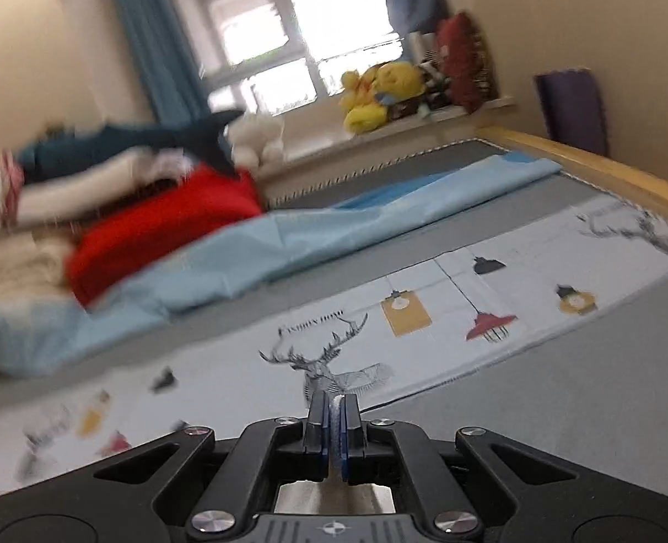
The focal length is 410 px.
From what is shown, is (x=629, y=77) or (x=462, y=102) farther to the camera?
(x=462, y=102)

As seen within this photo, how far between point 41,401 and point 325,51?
2.079m

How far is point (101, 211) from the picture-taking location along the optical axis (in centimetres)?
102.7

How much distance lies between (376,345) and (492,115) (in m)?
1.174

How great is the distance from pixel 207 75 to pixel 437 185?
1617 mm

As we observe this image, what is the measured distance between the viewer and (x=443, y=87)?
4.749ft

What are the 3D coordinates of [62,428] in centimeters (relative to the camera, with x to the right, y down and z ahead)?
(-54.7, 30.0, 65.4)

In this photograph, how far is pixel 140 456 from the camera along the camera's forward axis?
0.240ft

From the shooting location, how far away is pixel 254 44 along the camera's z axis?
202.9cm

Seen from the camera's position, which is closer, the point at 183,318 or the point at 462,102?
the point at 183,318

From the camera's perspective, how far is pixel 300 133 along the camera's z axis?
1.907 meters

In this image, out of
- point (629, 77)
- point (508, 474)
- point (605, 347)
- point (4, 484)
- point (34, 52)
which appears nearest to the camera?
point (508, 474)

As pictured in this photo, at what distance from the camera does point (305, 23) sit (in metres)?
1.978

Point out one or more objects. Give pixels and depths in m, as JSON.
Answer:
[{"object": "light blue sheet", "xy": [285, 245], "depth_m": 0.905}, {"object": "dark plush shark", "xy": [147, 140], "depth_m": 1.077}, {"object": "red blanket", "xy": [163, 234], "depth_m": 0.952}, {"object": "windowsill", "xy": [395, 129], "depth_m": 1.401}]

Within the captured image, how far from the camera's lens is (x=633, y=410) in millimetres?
319

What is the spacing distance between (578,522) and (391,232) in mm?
857

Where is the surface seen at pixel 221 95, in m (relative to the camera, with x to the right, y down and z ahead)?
(-0.618, -0.984, 2.091)

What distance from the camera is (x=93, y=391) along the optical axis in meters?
0.743
